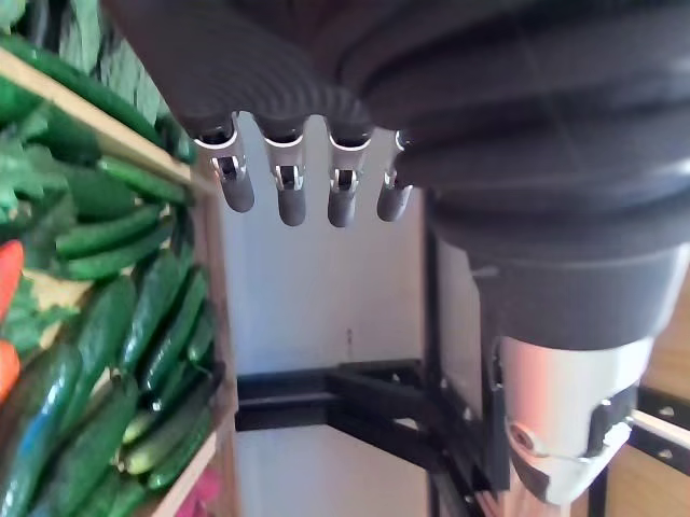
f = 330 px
1. Which is farther from the spot the photo was taken from, point (251, 97) or point (390, 191)?
A) point (390, 191)
B) point (251, 97)
A) point (390, 191)
2. depth from camera for point (566, 292)
A) 4cm
B) 11cm
C) 7cm
D) 3cm
C) 7cm
3. So how far away from us is point (513, 335) in this picture?
A) 8cm
B) 4cm
A) 8cm
4. From the camera's point of view, is point (295, 141) or point (618, 72) farther away?
A) point (295, 141)
B) point (618, 72)
A) point (295, 141)
5. What's the depth to point (607, 383)?
A) 4cm
B) 8cm
C) 2cm
D) 1cm
B) 8cm
6. Taking depth into account, what's the distance between point (251, 97) and point (618, 72)?
A) 15cm
B) 4cm
C) 7cm
C) 7cm
